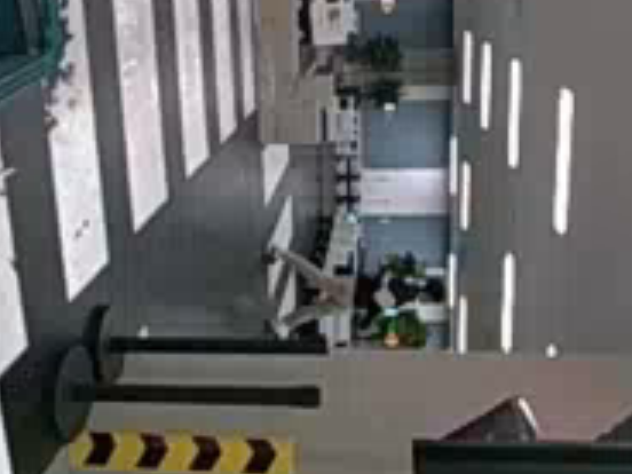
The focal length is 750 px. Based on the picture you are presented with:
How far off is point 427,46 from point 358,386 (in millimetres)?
8608

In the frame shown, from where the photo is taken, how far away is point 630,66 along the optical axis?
15.476 feet

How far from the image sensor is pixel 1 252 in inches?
84.44

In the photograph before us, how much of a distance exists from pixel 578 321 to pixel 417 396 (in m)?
3.529

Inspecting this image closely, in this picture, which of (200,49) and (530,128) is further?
(530,128)

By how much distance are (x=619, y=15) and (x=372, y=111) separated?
637.8 cm

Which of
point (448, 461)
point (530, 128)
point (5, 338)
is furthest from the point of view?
point (530, 128)

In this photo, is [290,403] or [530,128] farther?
[530,128]

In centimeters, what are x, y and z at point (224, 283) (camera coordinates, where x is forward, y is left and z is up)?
(514.2, 62.8, -30.9)

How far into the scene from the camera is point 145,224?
11.337 feet

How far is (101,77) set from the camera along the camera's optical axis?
286.4 centimetres

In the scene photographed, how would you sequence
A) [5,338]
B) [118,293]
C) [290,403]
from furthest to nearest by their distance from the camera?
[118,293], [290,403], [5,338]

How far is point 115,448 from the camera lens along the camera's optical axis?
103.39 inches

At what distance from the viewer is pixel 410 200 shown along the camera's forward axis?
1131.8 cm

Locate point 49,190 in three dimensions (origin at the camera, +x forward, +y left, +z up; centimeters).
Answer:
(243.9, 88.9, 15.6)

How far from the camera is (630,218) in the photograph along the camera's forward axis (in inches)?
189.41

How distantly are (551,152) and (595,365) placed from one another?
4.095 meters

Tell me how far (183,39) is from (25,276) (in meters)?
2.167

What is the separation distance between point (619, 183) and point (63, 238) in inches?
148.63

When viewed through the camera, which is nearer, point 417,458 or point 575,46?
point 417,458

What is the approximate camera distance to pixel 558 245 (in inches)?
261.89

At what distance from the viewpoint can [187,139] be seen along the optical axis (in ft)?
13.636

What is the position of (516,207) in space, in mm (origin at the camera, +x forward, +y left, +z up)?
(8270, -2183, 336)
